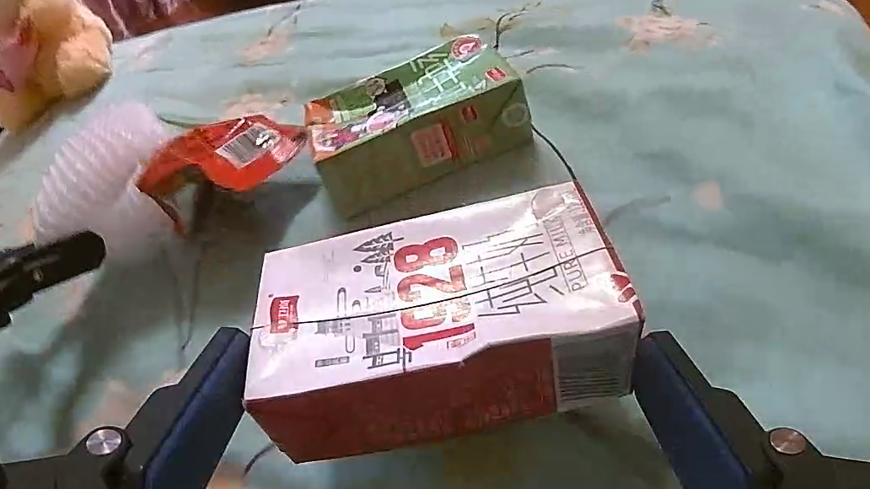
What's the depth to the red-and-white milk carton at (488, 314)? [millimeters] In camera coordinates, the red-and-white milk carton at (488, 314) has a depth of 96 mm.
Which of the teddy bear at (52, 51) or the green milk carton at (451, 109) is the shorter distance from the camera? Comparing the teddy bear at (52, 51) and the green milk carton at (451, 109), the smaller distance from the camera belongs to the green milk carton.
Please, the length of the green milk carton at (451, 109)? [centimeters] The estimated length of the green milk carton at (451, 109) is 7.3 cm.
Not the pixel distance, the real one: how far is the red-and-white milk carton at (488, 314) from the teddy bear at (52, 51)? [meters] The direct distance between the red-and-white milk carton at (488, 314) and the teddy bear at (52, 51) works out to 0.469 m.
